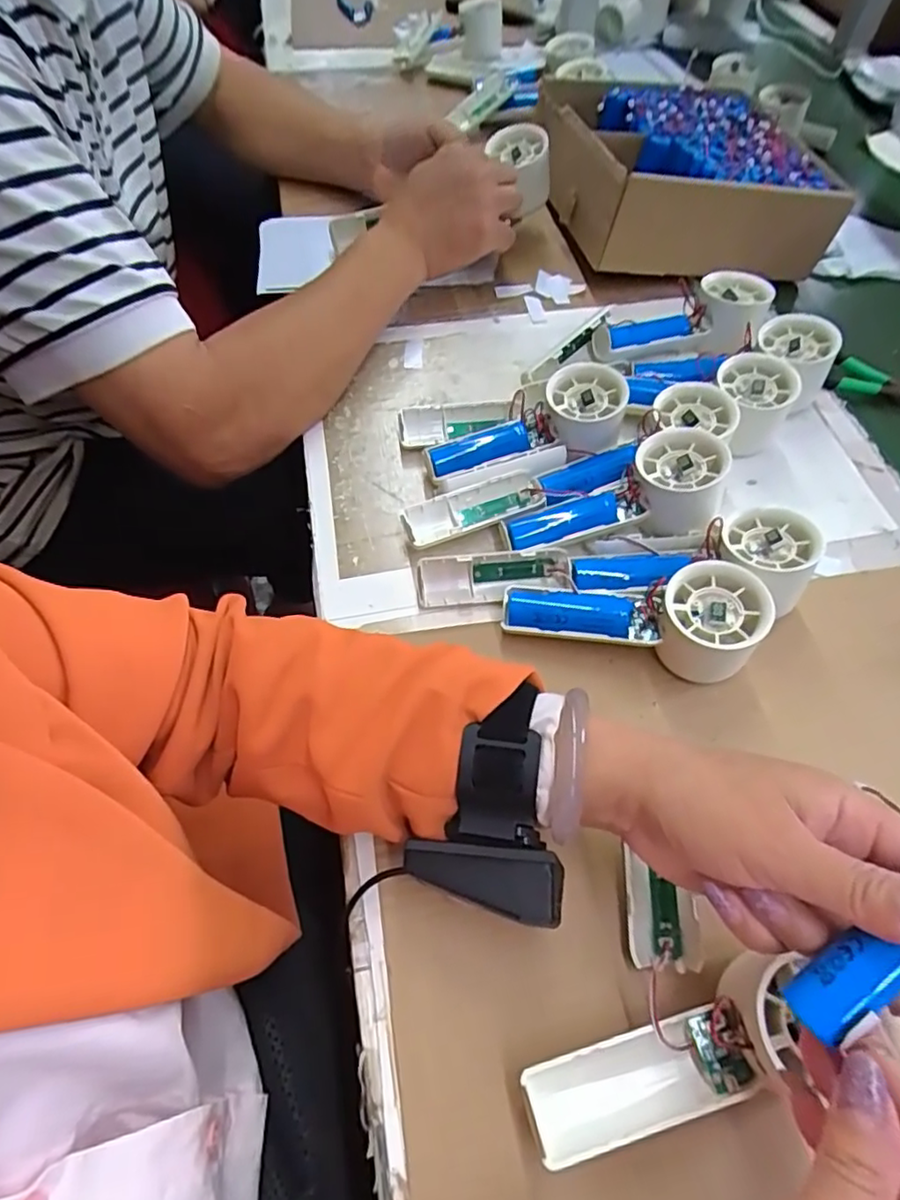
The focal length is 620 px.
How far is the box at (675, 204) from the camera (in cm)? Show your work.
Opposite edges: (550, 174), (854, 194)
Actual size ≈ 30.6 cm
Apparent size = sqrt((854 - 550)^2 + (194 - 174)^2) = 305 px
Depth = focal length * actual size / apparent size = 620 * 30.6 / 305 = 62.2 cm
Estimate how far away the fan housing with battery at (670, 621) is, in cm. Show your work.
Opposite edges: (502, 621), (775, 621)
Actual size ≈ 16.5 cm
Apparent size = 775 - 502 = 273 px
Depth = focal length * actual size / apparent size = 620 * 16.5 / 273 = 37.5 cm
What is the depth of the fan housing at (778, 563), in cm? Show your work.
Opposite edges: (725, 521), (798, 601)
Actual size ≈ 6.9 cm
Apparent size = sqrt((798 - 725)^2 + (601 - 521)^2) = 108 px
Depth = focal length * actual size / apparent size = 620 * 6.9 / 108 = 39.6 cm
